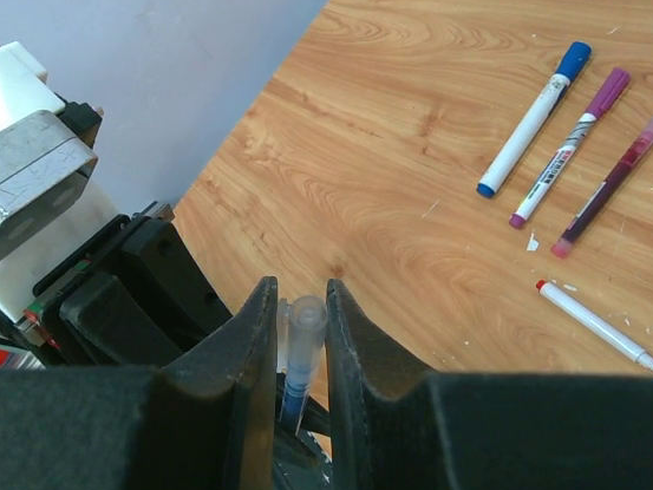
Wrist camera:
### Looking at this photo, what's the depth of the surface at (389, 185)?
44.6 cm.

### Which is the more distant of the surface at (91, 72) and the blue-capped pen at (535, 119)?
The surface at (91, 72).

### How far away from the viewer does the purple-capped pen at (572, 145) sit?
34.2 cm.

